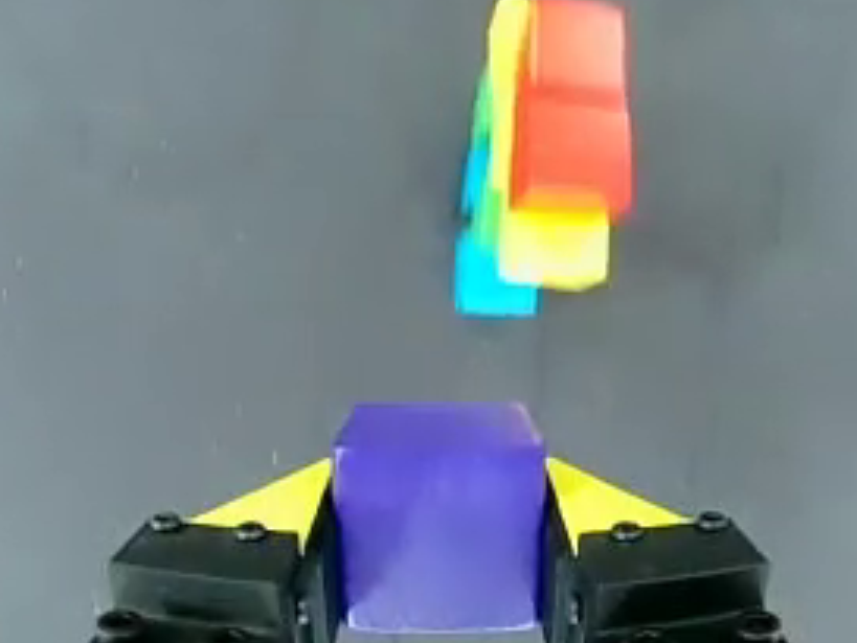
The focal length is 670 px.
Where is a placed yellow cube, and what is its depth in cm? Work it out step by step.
Pixel: (550, 249)
Edge pixels: (499, 248), (606, 251)
Size in the image = sqrt((606 - 499)^2 + (251 - 248)^2) = 107 px
Actual size: about 3.4 cm
Distance = focal length * actual size / size in the image = 670 * 3.4 / 107 = 21.3 cm
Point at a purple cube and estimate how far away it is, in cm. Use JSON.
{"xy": [437, 484], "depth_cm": 8.5}
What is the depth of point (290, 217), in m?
0.29
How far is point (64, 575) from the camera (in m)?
0.24
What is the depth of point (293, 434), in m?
0.27
